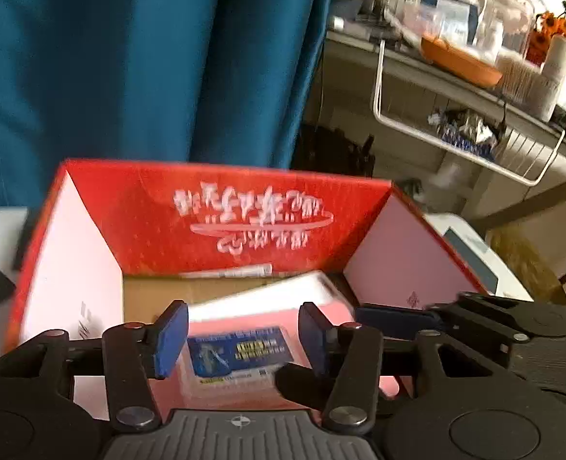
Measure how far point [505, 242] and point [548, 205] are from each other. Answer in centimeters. 39.0
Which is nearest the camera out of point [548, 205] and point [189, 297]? point [189, 297]
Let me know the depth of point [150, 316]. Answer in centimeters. 29.0
